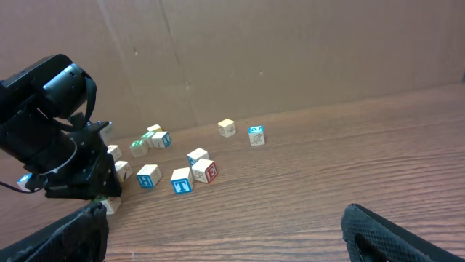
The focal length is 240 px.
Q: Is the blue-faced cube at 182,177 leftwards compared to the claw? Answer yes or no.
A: Yes.
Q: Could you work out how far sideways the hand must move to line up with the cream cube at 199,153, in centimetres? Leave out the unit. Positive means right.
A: -6.2
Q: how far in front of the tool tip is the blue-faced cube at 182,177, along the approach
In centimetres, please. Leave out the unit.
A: 25.4
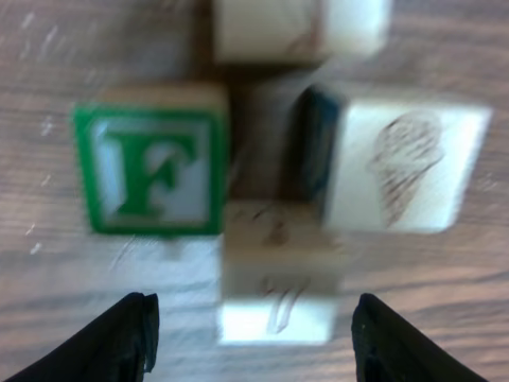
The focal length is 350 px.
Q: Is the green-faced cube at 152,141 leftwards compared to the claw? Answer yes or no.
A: Yes.
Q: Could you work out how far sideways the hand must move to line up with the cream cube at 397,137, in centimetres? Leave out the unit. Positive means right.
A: 3.3
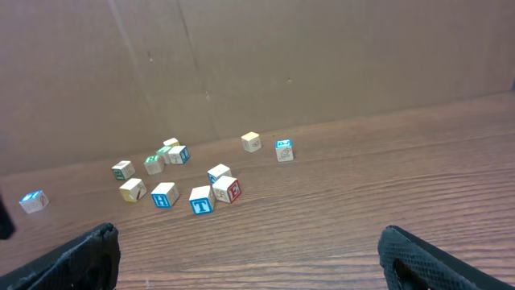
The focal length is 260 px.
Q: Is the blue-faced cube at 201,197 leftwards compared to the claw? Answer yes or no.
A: Yes.
